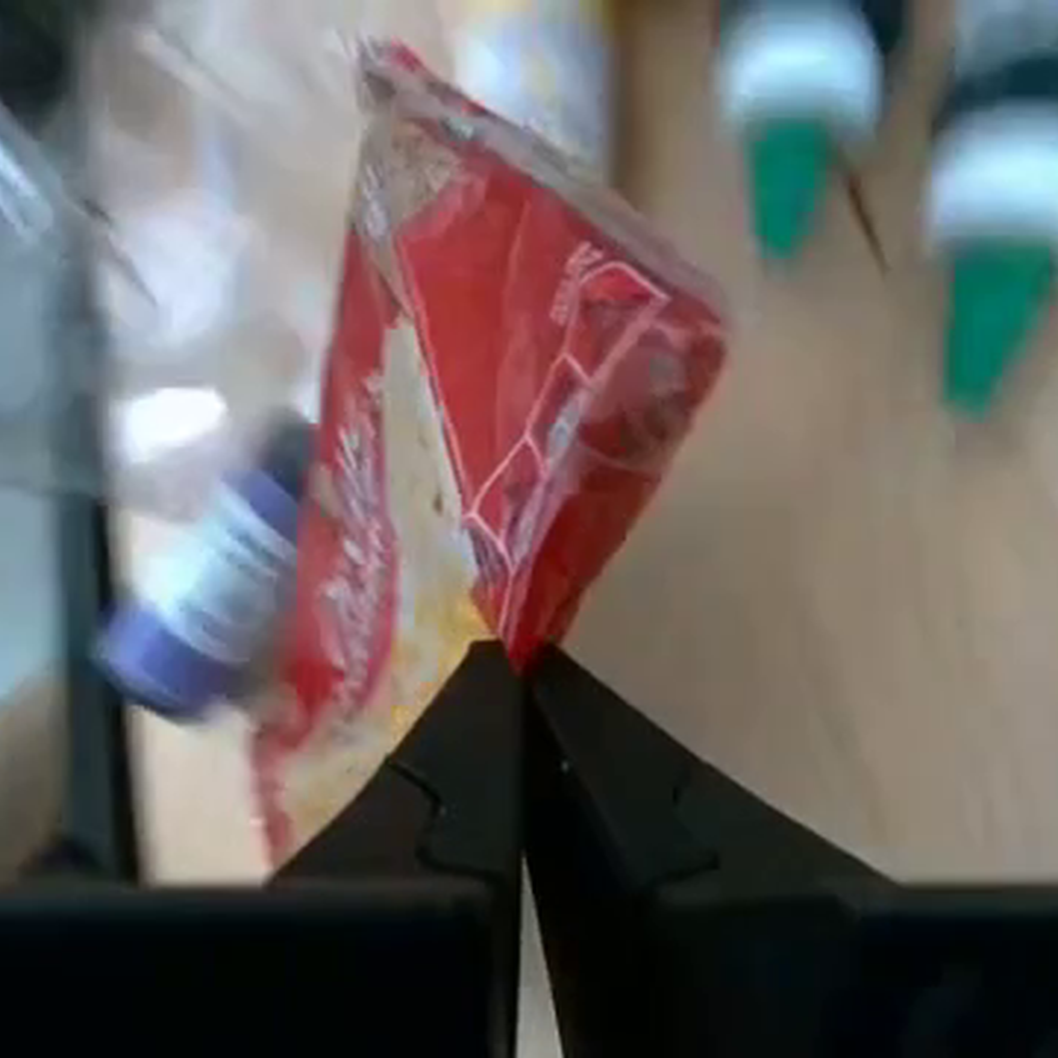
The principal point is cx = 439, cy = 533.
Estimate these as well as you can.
**xyz of the red snack packet relative to the camera, in cm, axes x right, y down, z forward.**
1.0, -1.8, 10.2

